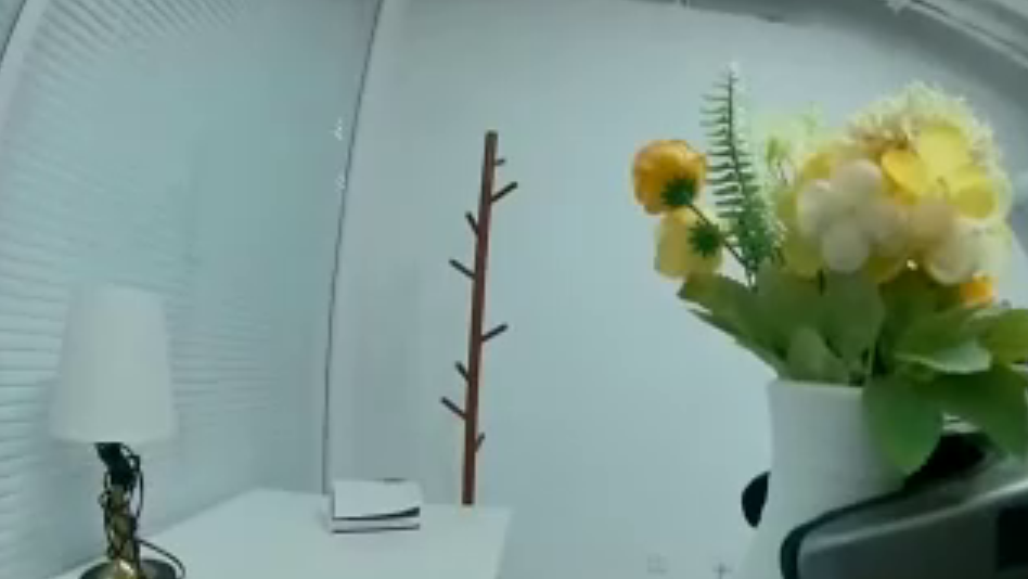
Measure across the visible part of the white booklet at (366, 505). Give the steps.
Actual span ≈ 15.1 cm
Edges: (333, 505), (418, 505)
Apparent span = 418 - 333 = 85 px
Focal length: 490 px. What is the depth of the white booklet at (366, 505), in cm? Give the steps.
Distance from the camera = focal length · actual span / apparent span = 490 · 15.1 / 85 = 87.0 cm
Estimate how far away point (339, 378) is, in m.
1.483
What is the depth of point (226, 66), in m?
0.767
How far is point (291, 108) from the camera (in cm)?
104.6
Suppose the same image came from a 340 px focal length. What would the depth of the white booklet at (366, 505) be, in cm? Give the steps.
Distance from the camera = focal length · actual span / apparent span = 340 · 15.1 / 85 = 60.4 cm
